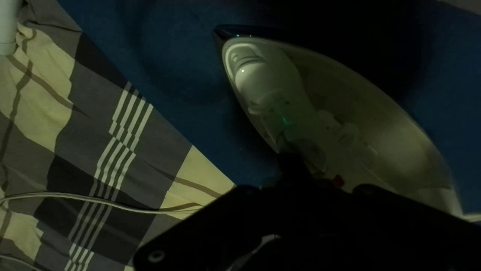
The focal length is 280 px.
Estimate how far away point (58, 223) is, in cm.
42.6
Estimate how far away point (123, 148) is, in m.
0.352
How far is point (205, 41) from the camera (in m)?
0.269
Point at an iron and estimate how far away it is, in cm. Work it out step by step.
Position in the image: (338, 108)
Edges: (221, 53), (460, 202)
Span in the image = √((460 - 221)² + (202 - 53)²) = 282 px
Real span ≈ 23.1 cm
Distance from the camera = focal length × real span / span in the image = 280 × 23.1 / 282 = 22.9 cm
